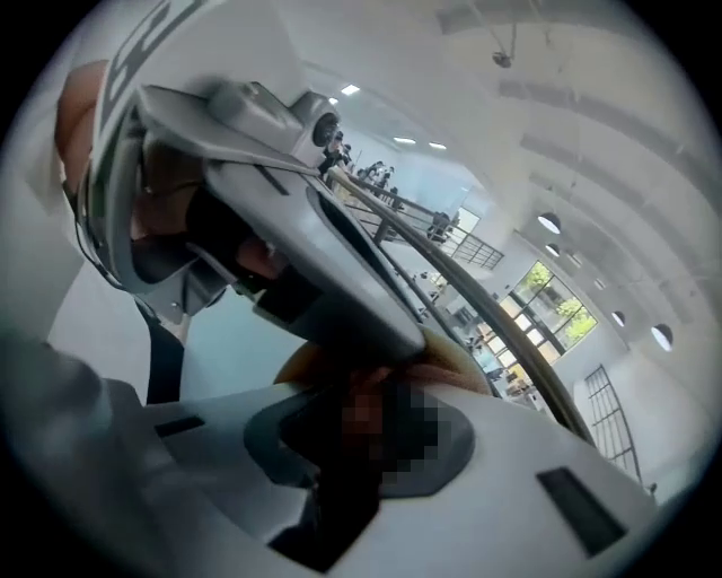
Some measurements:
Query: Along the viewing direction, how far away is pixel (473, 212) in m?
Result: 4.42m, roughly.
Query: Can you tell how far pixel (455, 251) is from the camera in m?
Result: About 4.64m.
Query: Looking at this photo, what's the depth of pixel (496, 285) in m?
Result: 6.20m from the camera.
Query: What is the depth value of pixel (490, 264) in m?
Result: The depth is 5.94m.
